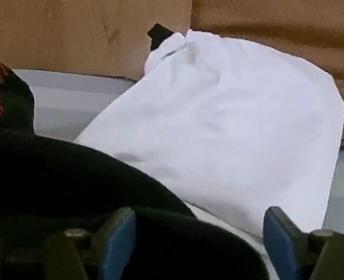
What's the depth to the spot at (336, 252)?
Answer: 8.0 centimetres
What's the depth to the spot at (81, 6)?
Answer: 39.3 centimetres
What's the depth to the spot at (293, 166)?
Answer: 24.2 centimetres
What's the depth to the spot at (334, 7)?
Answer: 42.4 centimetres
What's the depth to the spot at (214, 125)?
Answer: 27.1 centimetres
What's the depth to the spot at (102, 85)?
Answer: 40.5 centimetres
